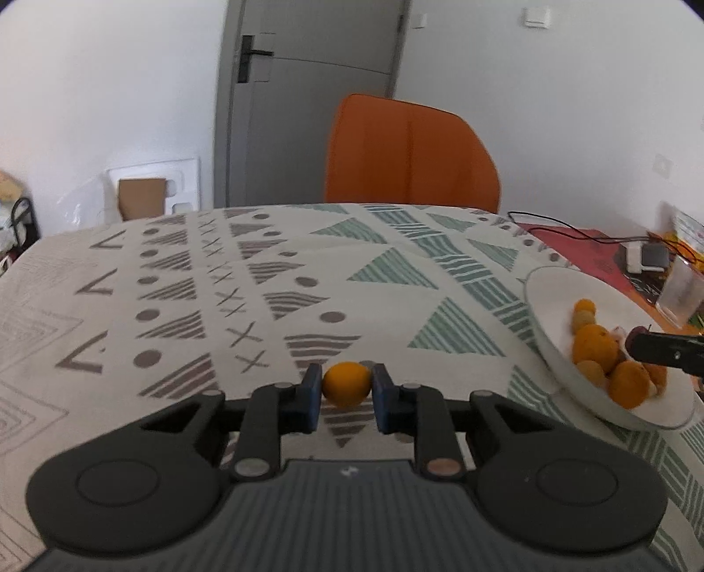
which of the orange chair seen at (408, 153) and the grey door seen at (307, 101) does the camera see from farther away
the grey door
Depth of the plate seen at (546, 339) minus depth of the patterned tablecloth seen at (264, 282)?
-5.9 cm
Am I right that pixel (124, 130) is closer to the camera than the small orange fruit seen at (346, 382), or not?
no
